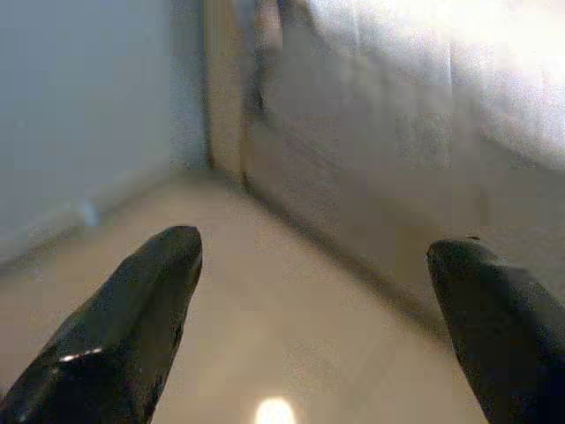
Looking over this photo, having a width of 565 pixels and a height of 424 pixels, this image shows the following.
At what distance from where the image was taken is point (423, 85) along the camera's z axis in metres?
0.57

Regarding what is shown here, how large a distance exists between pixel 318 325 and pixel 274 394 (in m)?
0.17

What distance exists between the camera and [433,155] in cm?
60.4

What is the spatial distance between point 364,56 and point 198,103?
46.8 centimetres

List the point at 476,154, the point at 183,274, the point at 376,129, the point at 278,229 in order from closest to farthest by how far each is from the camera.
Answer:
the point at 183,274, the point at 476,154, the point at 376,129, the point at 278,229

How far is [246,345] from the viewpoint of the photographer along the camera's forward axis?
2.612 ft

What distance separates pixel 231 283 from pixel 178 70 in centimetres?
52.2

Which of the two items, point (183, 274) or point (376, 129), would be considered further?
point (376, 129)

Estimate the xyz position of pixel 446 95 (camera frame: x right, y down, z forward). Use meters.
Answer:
(0.245, -0.183, 0.552)

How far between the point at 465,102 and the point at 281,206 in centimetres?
52.5

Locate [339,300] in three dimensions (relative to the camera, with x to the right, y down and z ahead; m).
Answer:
(0.124, 0.208, 0.862)

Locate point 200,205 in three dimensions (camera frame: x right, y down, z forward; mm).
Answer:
(-234, -24, 968)

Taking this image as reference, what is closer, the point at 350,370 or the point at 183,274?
the point at 183,274

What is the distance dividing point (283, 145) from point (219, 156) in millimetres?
237

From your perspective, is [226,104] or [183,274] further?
[226,104]

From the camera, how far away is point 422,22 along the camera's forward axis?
58.6cm

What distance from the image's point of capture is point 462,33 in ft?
1.87

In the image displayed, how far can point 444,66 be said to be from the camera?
0.55 m

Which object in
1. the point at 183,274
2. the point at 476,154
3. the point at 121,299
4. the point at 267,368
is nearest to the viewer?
the point at 121,299

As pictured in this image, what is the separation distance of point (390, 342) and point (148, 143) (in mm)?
746

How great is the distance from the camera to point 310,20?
62.5cm

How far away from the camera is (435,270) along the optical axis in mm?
97

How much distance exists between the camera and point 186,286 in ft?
0.29
